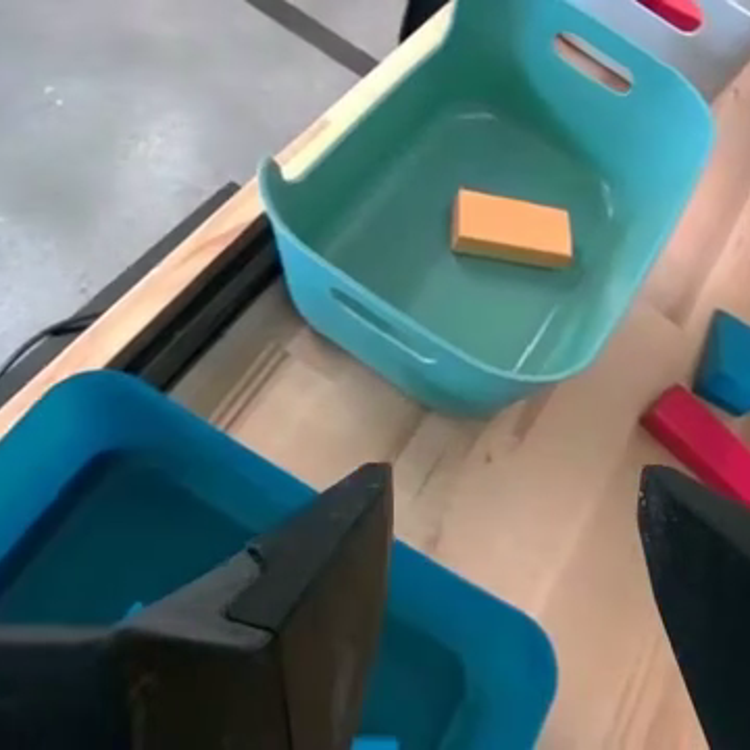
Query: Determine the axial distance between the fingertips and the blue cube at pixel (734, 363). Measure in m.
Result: approximately 0.230 metres
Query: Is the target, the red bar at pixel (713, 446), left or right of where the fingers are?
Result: right
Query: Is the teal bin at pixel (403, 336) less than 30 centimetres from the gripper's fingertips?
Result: yes
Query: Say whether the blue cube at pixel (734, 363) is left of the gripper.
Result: no
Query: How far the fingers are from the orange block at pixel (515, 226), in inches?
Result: approximately 10.0 inches
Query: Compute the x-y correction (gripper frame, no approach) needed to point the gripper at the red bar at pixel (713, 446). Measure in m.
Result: right: 0.108 metres, down: 0.086 metres
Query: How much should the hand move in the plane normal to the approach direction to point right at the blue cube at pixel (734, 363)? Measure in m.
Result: right: 0.125 metres, down: 0.053 metres
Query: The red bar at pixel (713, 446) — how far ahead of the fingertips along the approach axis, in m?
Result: approximately 0.200 metres
